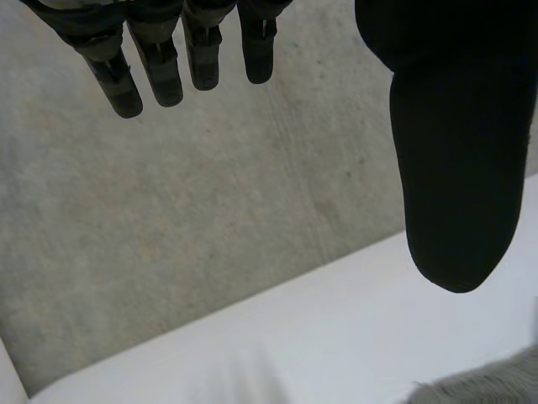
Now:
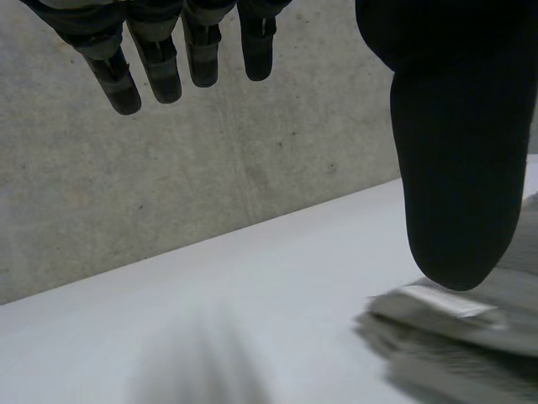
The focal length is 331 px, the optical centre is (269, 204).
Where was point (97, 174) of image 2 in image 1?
[167, 227]
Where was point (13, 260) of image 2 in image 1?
[95, 320]
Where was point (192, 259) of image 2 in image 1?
[270, 310]
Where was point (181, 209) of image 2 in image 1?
[252, 254]
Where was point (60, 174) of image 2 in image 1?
[132, 230]
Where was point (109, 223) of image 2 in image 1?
[182, 275]
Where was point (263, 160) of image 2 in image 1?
[332, 193]
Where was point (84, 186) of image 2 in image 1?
[156, 240]
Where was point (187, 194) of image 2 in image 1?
[256, 238]
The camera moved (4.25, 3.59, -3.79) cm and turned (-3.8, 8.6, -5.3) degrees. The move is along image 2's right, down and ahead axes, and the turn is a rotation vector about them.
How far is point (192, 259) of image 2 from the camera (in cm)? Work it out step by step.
Same point in image 1: (270, 310)
Lens distortion: small
Corrected for the turn = (270, 310) rotated by (3.8, -8.6, 5.3) degrees = (212, 285)
Shift in y = 285 − 259 = 26 px
Pixels from centre = 285 − 204 = 81 px
Depth = (focal length × move down − pixels from centre × move ahead) ÷ shift = (331 × 3.59 − 81 × (-3.79)) ÷ 26 = (1188.29 − (-306.99)) ÷ 26 = 1495.28 ÷ 26 = 57.5 cm
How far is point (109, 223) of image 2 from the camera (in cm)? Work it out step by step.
Same point in image 1: (182, 275)
Lens distortion: small
Corrected for the turn = (182, 275) rotated by (3.8, -8.6, 5.3) degrees = (122, 245)
Shift in y = 245 − 223 = 22 px
Pixels from centre = 245 − 204 = 41 px
Depth = (focal length × move down − pixels from centre × move ahead) ÷ shift = (331 × 3.59 − 41 × (-3.79)) ÷ 22 = (1188.29 − (-155.39)) ÷ 22 = 1343.68 ÷ 22 = 61.1 cm
